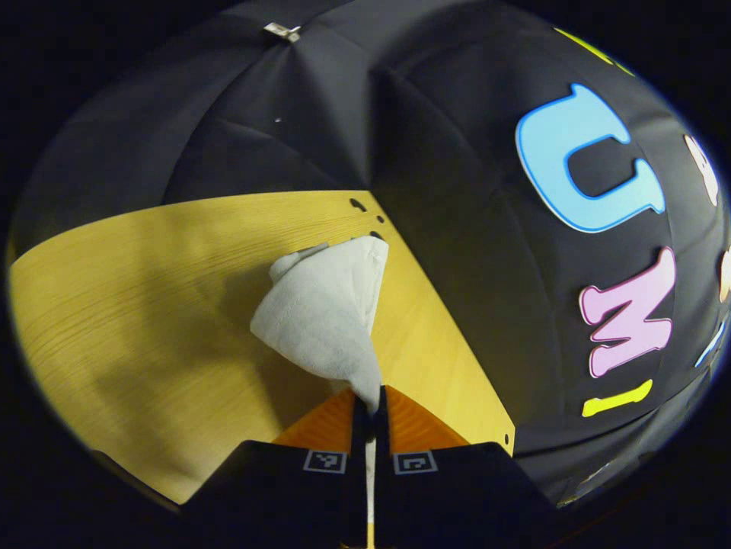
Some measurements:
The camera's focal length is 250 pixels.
Q: what is distance of the spot at pixel (327, 451) to the camera
Answer in centimetres.
A: Around 6.3 centimeters
Q: Which one's further back, the spot at pixel (171, 344) or the spot at pixel (523, 121)?
A: The spot at pixel (523, 121)
Q: depth from camera for the white trousers at pixel (327, 309)
Answer in centimetres.
A: Around 12.8 centimeters
